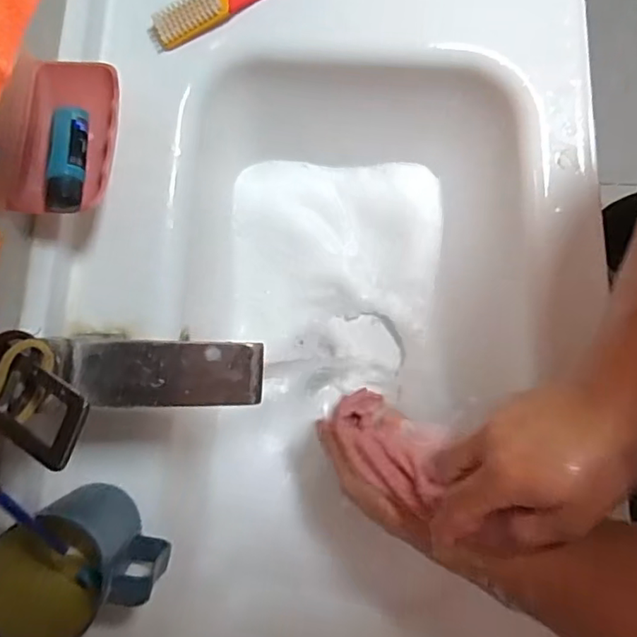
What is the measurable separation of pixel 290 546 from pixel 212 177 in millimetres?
390

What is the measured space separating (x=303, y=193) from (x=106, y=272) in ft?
0.763

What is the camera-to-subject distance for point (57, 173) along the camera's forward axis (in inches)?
16.23

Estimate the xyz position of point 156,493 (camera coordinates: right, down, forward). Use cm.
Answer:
(-15.3, 15.7, 58.5)

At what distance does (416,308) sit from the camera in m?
0.637

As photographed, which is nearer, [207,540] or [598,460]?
[598,460]

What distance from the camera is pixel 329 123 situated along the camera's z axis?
0.607m

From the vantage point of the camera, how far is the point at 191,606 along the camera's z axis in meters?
0.560

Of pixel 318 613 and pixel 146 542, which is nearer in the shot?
pixel 146 542

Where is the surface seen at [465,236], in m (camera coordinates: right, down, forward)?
(0.166, -0.096, 0.620)

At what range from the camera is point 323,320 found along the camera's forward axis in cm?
64.8

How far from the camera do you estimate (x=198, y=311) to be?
2.085 feet

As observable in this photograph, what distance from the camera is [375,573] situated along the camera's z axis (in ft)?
2.017

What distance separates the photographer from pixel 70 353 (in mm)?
384

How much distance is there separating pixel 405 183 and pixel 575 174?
7.38 inches

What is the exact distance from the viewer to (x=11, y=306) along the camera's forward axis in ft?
1.573

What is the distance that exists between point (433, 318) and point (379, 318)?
59 mm

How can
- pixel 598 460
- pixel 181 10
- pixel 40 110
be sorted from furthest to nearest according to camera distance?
pixel 181 10, pixel 40 110, pixel 598 460

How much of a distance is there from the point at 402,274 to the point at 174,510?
0.330 m

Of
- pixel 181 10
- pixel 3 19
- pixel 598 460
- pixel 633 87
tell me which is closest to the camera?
pixel 3 19

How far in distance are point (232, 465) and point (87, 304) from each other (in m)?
0.222

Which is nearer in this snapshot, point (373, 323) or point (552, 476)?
point (552, 476)

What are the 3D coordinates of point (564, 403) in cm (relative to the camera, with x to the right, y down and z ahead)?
(15.9, 5.0, 37.7)
